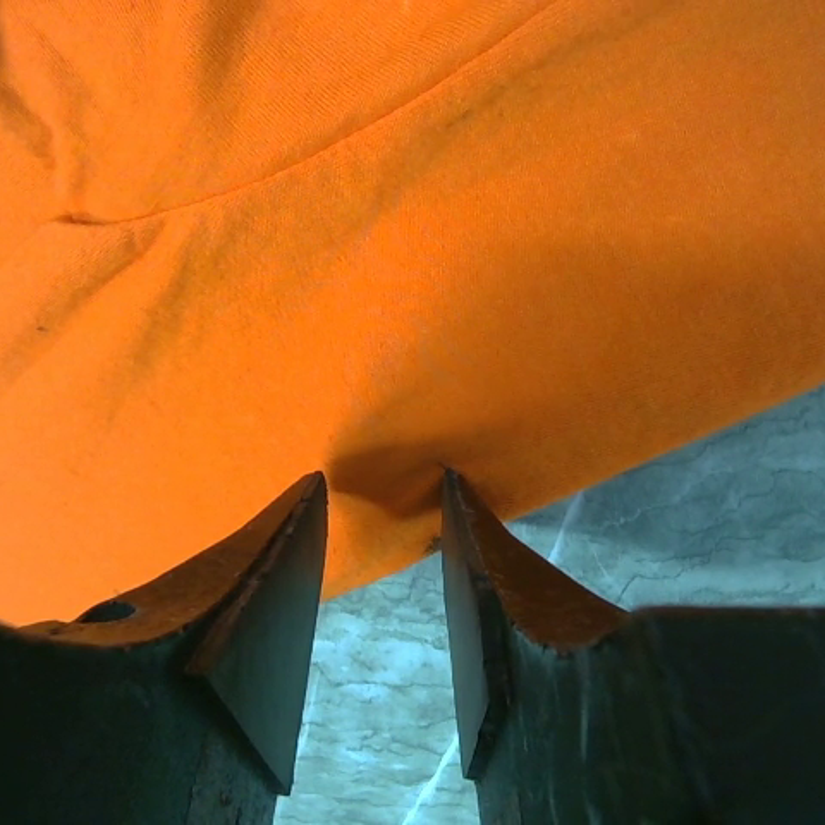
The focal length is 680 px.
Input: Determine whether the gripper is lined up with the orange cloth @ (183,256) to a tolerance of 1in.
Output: no
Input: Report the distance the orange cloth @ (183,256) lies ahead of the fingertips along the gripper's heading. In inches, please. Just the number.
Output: 1.1
